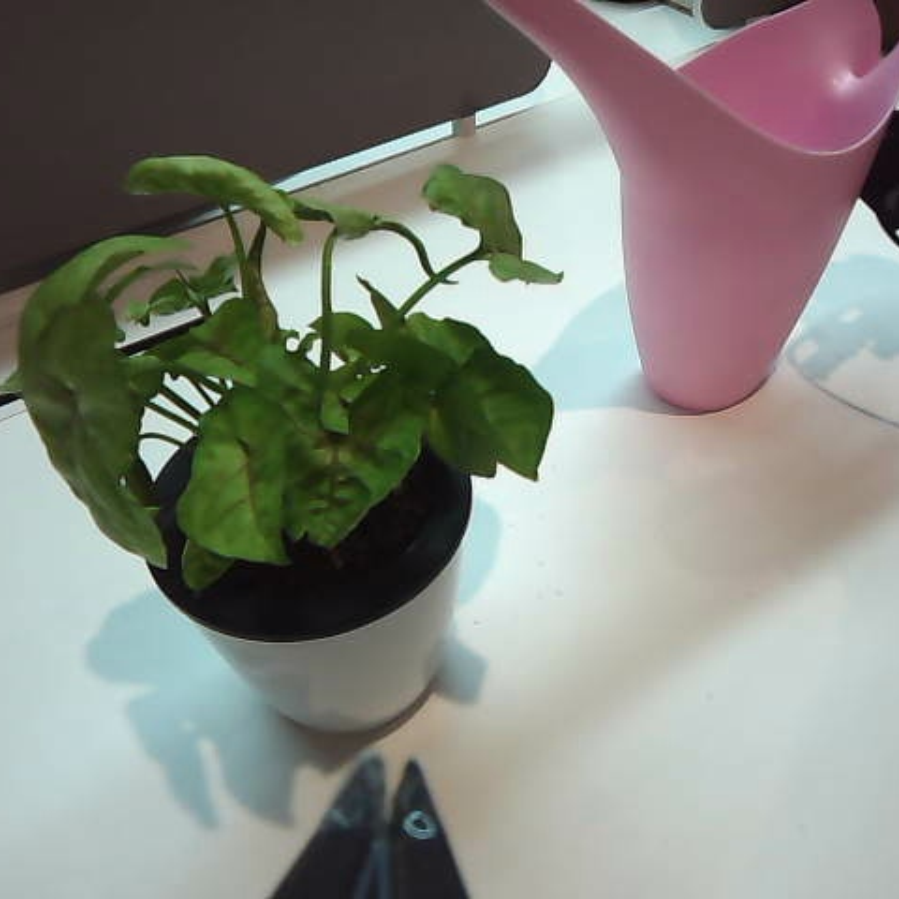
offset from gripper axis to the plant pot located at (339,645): left 1.7in, down 5.3in
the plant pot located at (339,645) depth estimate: 12.3in
